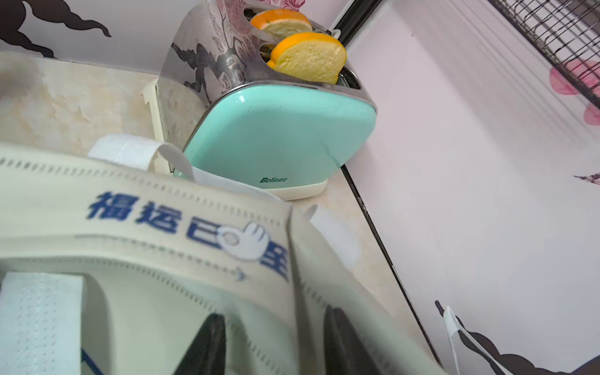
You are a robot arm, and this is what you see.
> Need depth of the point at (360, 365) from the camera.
7.7 cm.
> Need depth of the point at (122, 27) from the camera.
43.0 cm.
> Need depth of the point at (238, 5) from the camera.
34.2 cm.
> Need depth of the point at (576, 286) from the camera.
43.7 cm.
